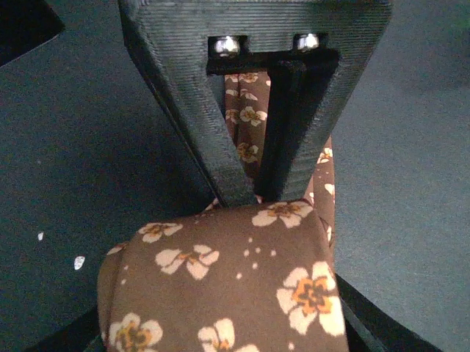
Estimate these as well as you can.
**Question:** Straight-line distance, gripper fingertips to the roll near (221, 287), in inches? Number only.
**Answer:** 1.6

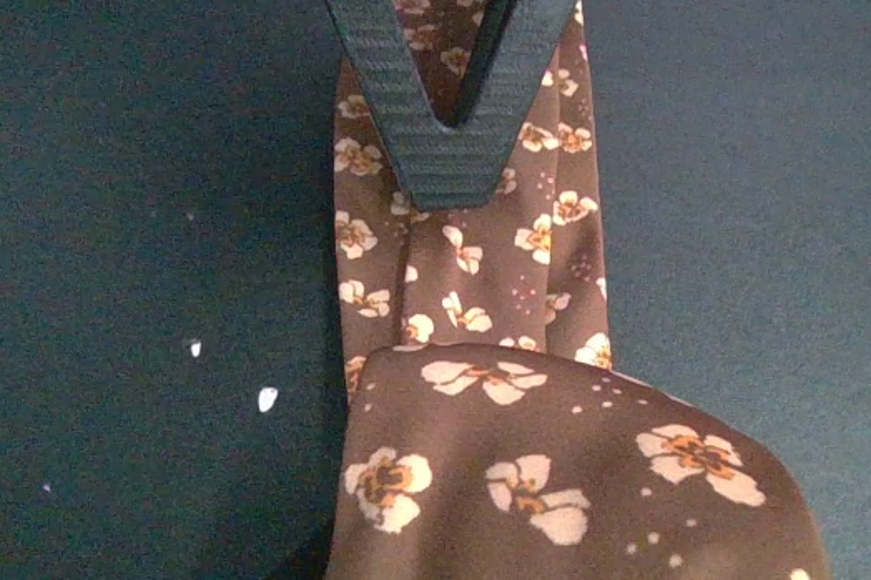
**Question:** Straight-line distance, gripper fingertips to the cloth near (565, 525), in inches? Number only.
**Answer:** 1.4

